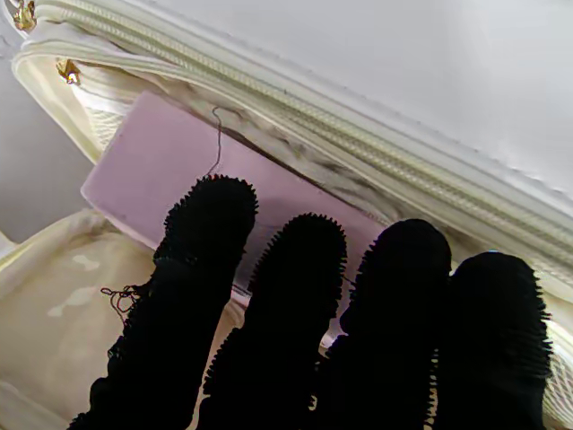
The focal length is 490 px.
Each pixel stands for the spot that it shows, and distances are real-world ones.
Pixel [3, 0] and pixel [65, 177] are 21.4 cm apart.
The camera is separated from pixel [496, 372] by 10.2 cm.
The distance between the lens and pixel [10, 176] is 58.2 cm.
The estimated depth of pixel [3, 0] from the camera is 30.6 cm.
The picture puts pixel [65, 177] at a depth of 48.8 cm.
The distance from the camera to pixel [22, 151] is 49.3 cm.
